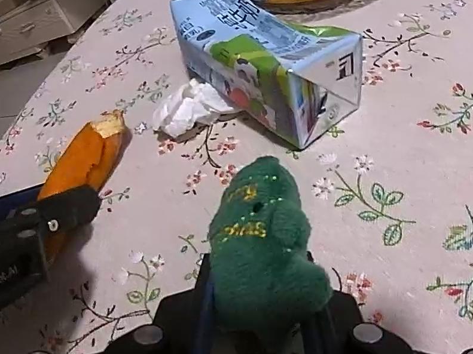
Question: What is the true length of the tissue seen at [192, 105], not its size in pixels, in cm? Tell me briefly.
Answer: Approximately 3.7 centimeters.

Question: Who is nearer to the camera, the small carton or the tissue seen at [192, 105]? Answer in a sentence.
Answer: The small carton is closer to the camera.

